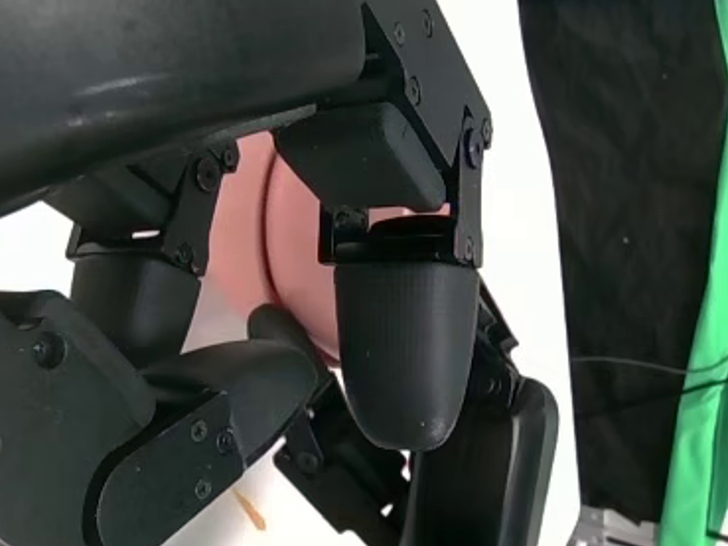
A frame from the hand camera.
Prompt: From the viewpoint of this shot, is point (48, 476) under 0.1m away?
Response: yes

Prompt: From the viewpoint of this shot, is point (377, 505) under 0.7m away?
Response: yes

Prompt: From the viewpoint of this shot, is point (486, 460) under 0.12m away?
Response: no

